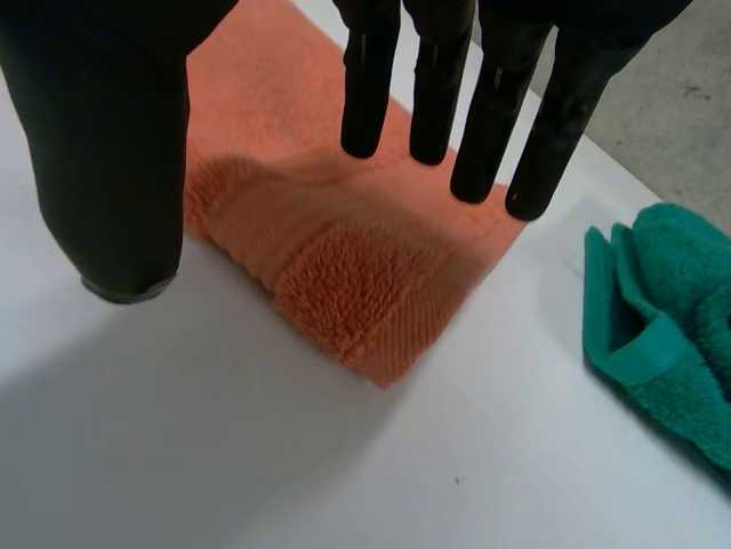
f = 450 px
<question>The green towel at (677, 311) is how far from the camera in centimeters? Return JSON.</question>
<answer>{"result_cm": 21.9}</answer>
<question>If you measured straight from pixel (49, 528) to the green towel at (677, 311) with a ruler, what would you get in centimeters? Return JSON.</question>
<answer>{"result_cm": 25.5}</answer>
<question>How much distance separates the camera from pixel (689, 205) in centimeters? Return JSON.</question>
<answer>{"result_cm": 56.4}</answer>
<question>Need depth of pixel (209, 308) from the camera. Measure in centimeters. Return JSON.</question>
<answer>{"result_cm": 13.4}</answer>
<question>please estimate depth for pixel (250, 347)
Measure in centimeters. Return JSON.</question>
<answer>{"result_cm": 13.3}</answer>
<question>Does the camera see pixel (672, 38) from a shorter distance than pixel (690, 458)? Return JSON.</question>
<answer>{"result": false}</answer>
